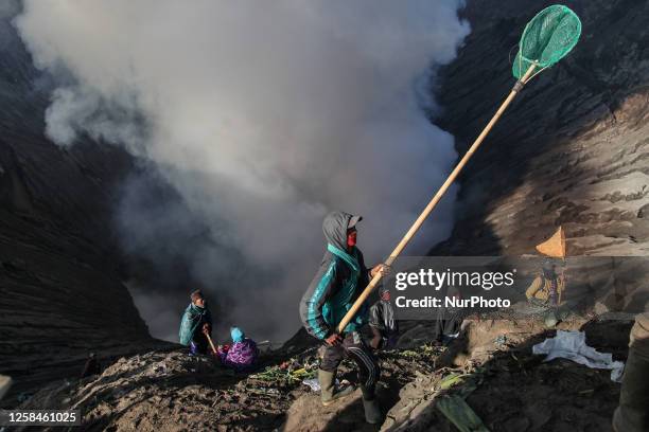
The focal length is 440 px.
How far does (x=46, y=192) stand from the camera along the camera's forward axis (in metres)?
17.0

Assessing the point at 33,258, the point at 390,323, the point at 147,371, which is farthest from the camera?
the point at 33,258

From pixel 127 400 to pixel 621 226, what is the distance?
15187mm

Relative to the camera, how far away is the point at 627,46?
21250mm

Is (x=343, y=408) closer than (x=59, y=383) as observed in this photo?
Yes

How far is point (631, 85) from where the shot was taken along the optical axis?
19938 mm

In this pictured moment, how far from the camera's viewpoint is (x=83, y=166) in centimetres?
2227

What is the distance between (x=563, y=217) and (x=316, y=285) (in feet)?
52.0

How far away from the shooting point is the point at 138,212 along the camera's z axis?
23750 mm

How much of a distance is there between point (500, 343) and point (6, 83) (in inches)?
1160

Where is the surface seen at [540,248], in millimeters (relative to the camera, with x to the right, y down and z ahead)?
(7327, 1098, 14938)

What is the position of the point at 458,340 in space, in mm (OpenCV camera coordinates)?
(1644, 1527, 5391)

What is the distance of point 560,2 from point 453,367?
3136cm

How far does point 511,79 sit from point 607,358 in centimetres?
2746

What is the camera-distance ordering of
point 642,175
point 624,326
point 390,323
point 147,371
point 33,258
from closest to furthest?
point 624,326 < point 147,371 < point 390,323 < point 33,258 < point 642,175

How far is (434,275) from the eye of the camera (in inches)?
712

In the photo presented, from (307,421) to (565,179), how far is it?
1820 cm

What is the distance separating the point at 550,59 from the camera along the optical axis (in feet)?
17.3

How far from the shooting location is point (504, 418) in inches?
118

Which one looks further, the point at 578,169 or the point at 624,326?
the point at 578,169

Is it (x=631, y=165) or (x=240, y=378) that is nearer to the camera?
(x=240, y=378)

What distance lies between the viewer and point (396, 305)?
627 inches

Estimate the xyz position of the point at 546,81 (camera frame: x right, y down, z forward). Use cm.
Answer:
(1254, -763, 2484)
